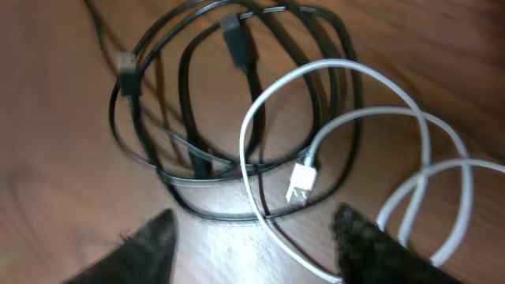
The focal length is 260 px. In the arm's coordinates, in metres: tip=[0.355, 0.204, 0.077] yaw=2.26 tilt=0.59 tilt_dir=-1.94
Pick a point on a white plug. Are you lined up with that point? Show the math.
White plug: pixel (304, 174)
Going straight down, the gripper lands at: (288, 201)
Offset right in the picture ~ 0.012 m
Offset up in the picture ~ 0.019 m
Picture right, in the arm's axes = (cos(yaw), sin(yaw)) = (cos(2.26), sin(2.26)) = (-0.636, 0.772)
Picture up, in the arm's axes = (-sin(yaw), cos(yaw)) = (-0.772, -0.636)
Move = offset right * picture right + offset up * picture up = 0.012 * (-0.636, 0.772) + 0.019 * (-0.772, -0.636) = (-0.022, -0.003) m
Target = tip + move = (0.355, 0.204) + (-0.022, -0.003) = (0.333, 0.201) m
Distance to move = sqrt((-0.022)**2 + (-0.003)**2) = 0.022 m
Lined up (within 0.02 m)? 0.022 >= 0.02, so no
